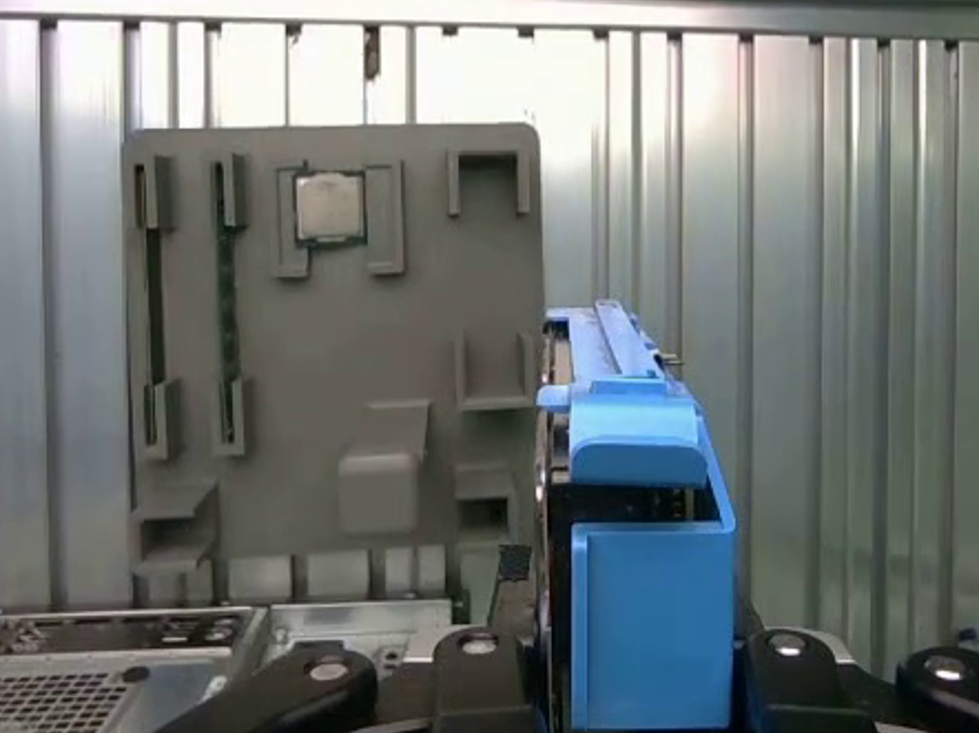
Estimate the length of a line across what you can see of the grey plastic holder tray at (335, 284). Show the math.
True size ~ 21.6 cm
Edges: (332, 130), (340, 550)
Size in the image = sqrt((340 - 332)**2 + (550 - 130)**2) = 420 px
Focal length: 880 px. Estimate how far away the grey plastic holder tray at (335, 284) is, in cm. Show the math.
Depth = focal length * true size / size in the image = 880 * 21.6 / 420 = 45.3 cm
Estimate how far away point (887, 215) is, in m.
0.489
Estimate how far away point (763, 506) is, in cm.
48.3
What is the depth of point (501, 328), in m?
0.455
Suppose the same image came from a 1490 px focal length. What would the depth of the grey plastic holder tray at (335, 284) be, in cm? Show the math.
Depth = focal length * true size / size in the image = 1490 * 21.6 / 420 = 76.6 cm
